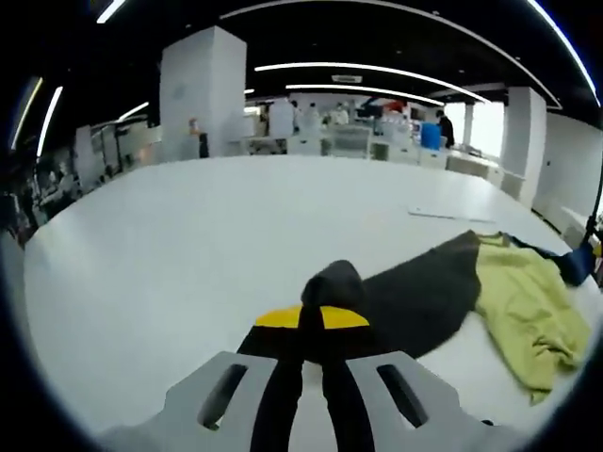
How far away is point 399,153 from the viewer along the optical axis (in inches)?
81.39

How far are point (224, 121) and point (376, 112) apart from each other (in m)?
4.586

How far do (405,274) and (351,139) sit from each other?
209.9 cm

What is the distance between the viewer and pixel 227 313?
18.6cm

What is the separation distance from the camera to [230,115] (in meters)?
2.448

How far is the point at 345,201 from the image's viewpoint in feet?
1.483

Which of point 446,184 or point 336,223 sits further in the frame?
point 446,184

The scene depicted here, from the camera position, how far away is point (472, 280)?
0.203 meters

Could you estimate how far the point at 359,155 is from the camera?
212.0cm

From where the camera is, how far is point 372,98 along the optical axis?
17.512ft

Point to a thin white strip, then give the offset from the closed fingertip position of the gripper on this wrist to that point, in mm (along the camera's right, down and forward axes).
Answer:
(450, 214), offset (351, -67, 282)

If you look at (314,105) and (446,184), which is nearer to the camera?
(446,184)

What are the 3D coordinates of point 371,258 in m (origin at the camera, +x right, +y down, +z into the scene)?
(0.088, 0.054, 0.274)

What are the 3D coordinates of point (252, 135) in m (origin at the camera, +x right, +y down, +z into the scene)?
(-0.706, -1.061, 2.244)

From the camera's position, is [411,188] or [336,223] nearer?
[336,223]

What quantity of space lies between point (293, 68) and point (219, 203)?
5911 millimetres

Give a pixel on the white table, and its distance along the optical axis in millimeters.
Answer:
(189, 245), 291 millimeters

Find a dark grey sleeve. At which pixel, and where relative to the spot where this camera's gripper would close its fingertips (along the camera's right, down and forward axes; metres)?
(424, 293), offset (0.139, 0.036, 0.075)

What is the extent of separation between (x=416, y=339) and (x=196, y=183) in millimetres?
714

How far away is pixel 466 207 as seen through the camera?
0.452 m
